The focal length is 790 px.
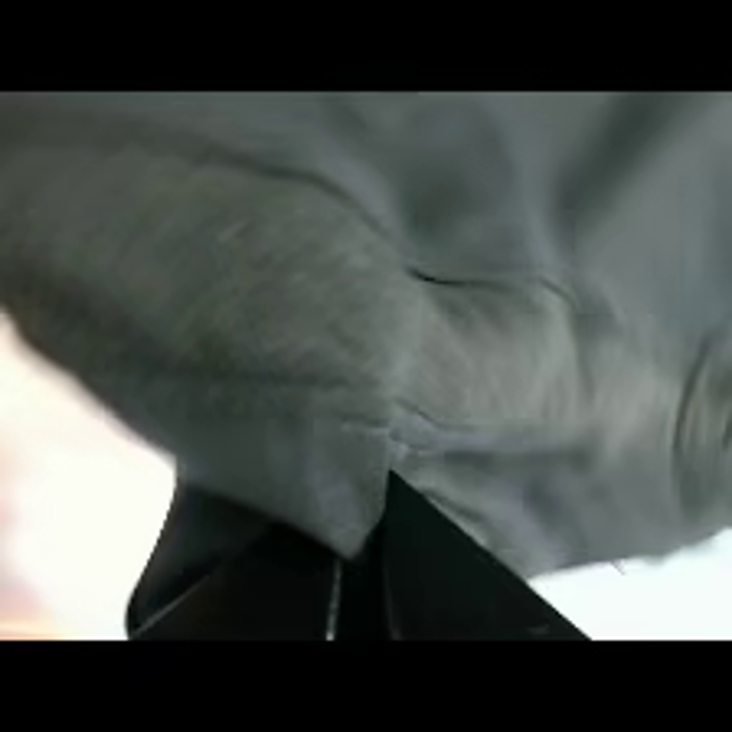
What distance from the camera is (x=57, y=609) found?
0.27 metres

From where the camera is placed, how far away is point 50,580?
10.36 inches

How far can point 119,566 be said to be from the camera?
27.3cm

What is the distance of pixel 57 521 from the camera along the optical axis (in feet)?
0.84

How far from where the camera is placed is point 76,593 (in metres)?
0.27

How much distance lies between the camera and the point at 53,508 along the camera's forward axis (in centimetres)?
25.2
